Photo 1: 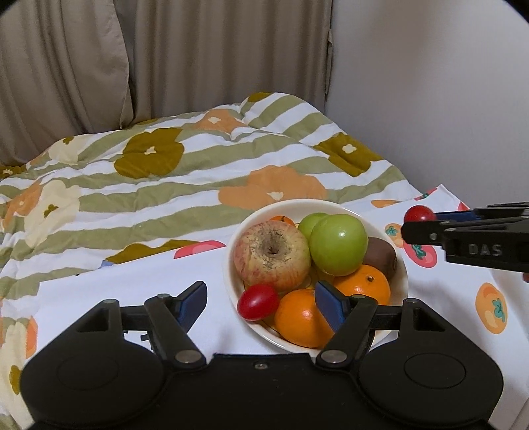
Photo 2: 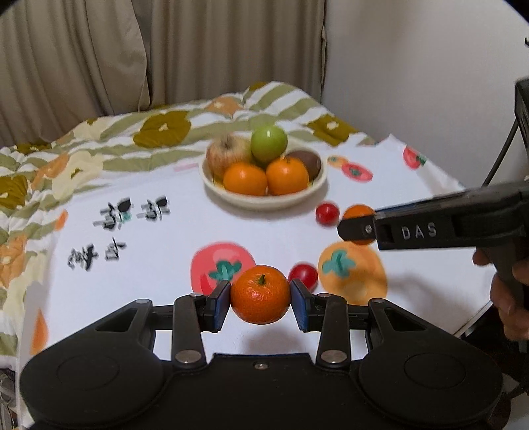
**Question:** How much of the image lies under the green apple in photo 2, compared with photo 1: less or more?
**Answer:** more

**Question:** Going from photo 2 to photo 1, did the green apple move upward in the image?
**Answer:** no

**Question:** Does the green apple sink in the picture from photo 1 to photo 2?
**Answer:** no

